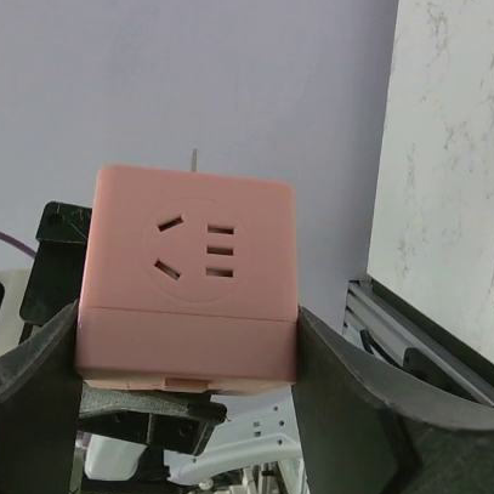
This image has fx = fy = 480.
Operator: To grasp the pink cube socket adapter near (189, 308), what opening width is needed, in millimeters? A rough figure will do. Return JSON.
Robot: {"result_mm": 60}
Operator: Can you tell how far the pink cube socket adapter near (189, 308) is from the camera, in millimeters? A rough figure will do. Return JSON.
Robot: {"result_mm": 131}
